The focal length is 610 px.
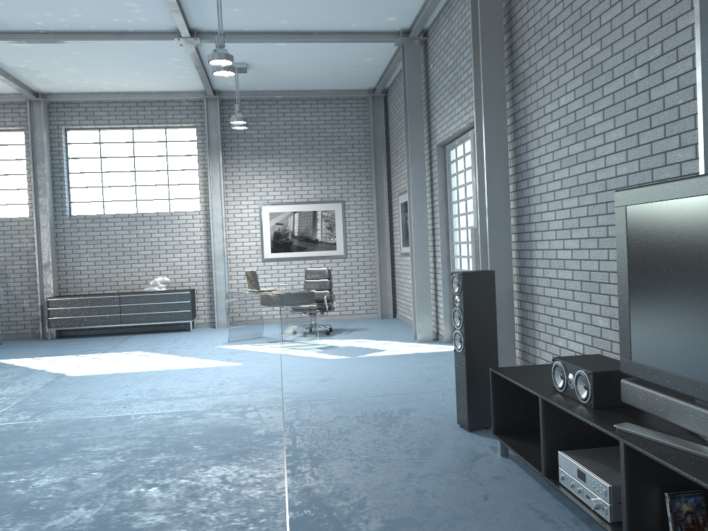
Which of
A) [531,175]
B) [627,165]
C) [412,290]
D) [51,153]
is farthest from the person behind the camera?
[51,153]

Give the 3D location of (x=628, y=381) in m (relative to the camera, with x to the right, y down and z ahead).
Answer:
(1.11, 0.47, 2.47)

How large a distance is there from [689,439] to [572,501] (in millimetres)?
643

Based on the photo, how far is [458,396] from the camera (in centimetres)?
411

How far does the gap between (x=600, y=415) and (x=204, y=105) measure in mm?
9402

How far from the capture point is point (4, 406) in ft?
17.4

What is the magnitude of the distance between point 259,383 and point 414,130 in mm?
3861

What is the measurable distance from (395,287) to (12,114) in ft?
23.0

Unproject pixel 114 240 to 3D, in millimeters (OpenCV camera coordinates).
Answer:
(-4057, -427, 10383)

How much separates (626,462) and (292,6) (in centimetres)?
619

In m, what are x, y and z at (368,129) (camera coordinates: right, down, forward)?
(0.25, -2.41, 10.89)

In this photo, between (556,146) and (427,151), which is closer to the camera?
(556,146)

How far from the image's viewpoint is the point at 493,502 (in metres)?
2.90

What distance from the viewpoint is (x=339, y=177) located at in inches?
427

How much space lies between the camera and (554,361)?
2966mm

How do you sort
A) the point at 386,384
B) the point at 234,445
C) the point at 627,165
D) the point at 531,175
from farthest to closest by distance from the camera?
the point at 386,384 → the point at 531,175 → the point at 234,445 → the point at 627,165

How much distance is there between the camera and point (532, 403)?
3.61 meters

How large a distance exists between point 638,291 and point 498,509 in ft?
3.93

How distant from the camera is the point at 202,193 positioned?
10.6 meters

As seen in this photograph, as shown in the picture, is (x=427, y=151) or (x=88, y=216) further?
(x=88, y=216)

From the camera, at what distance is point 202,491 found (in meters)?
3.20

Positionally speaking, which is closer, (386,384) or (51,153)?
(386,384)

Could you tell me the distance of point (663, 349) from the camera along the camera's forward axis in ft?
7.32
